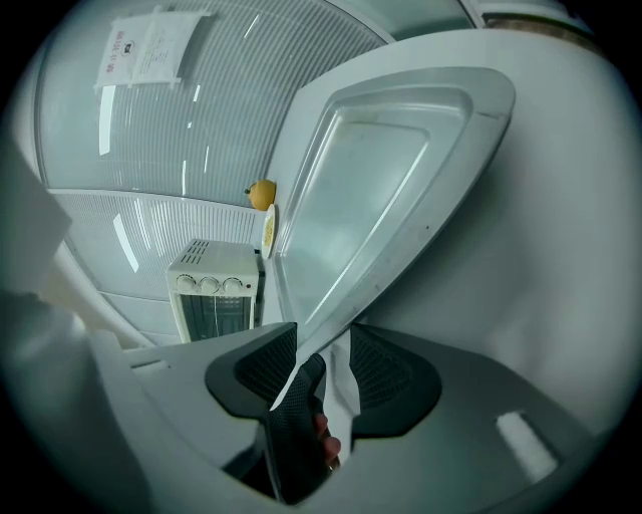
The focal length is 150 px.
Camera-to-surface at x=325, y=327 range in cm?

12.1 cm

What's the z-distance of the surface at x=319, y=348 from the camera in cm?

13.1 cm

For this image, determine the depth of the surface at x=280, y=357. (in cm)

7.7 cm

